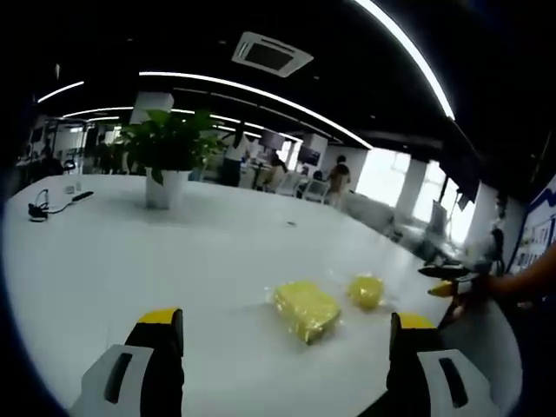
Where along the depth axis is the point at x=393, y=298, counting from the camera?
Around 0.382 m.
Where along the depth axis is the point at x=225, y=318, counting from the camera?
Around 0.221 m.
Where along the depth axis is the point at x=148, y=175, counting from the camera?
Around 0.415 m.
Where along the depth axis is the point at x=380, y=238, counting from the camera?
Around 0.951 m.
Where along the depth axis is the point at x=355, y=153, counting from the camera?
Around 5.476 m.
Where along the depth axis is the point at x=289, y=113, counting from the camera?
Around 4.636 m.
